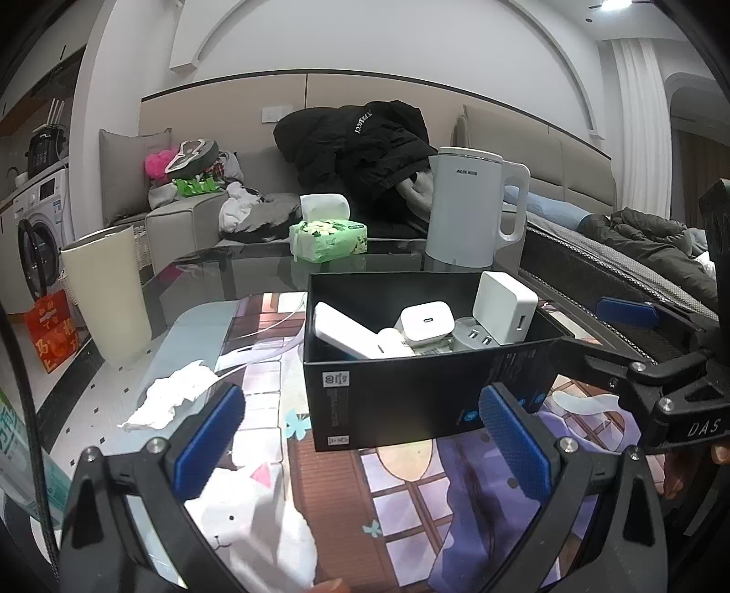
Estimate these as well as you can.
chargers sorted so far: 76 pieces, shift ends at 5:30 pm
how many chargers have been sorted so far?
76 pieces
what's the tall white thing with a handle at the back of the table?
an electric kettle
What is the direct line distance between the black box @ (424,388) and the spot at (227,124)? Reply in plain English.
Looks like 162.2 cm.
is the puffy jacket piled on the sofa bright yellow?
no, it's black
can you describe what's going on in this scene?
a gripper with blue pads is reaching toward an open black box of white chargers on a table with a colorful cartoon mat. a kettle, a pack of tissues and a pale cup are also on the table. behind it there's a sofa piled with clothes, a bed on the right and a washing machine on the left.
